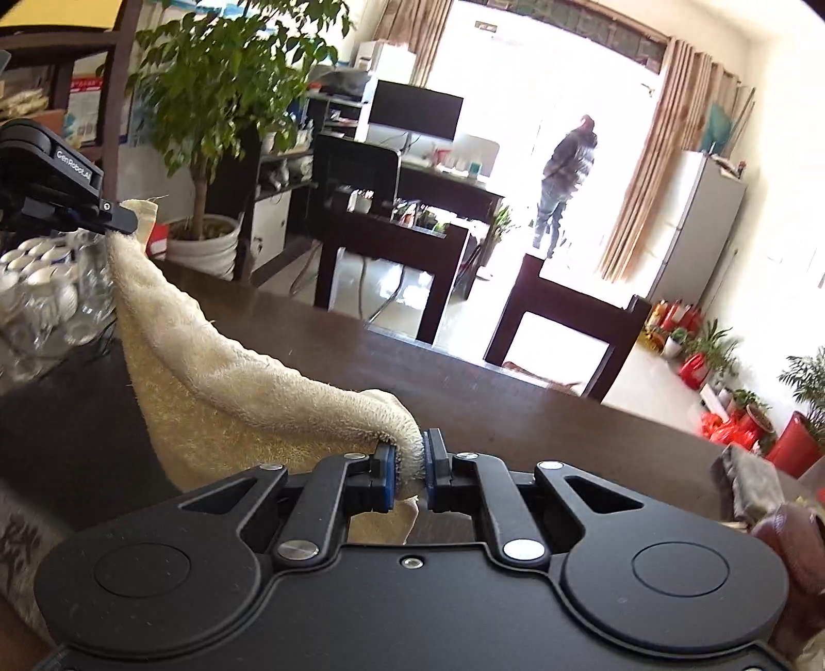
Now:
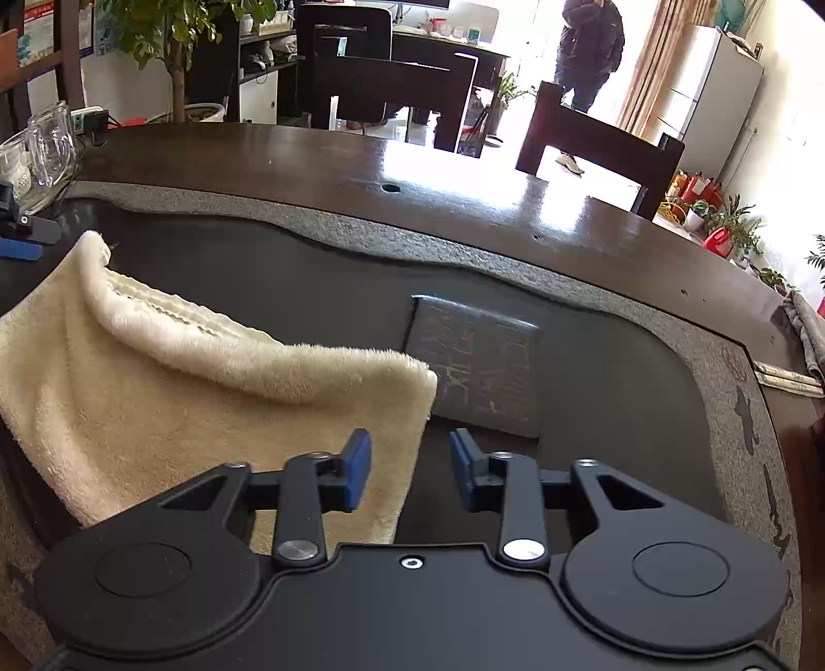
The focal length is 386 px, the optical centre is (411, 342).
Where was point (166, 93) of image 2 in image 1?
[188, 196]
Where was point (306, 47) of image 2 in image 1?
[319, 175]
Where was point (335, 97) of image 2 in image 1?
[342, 248]
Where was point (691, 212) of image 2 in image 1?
[670, 340]
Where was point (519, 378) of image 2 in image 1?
hidden
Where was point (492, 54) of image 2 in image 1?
[489, 194]
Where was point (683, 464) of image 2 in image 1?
hidden
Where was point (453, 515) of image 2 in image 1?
hidden
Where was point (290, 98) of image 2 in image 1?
[300, 219]
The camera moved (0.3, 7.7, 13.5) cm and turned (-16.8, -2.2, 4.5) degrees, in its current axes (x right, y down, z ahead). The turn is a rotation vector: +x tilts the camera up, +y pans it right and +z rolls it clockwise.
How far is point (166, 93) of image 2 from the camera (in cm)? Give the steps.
Same point in image 1: (188, 196)
Lens distortion: too large to triangulate
Depth by eye ≈ 114.7 cm
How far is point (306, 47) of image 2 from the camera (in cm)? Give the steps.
Same point in image 1: (319, 175)
Lens distortion: too large to triangulate
Depth by eye ≈ 132.8 cm
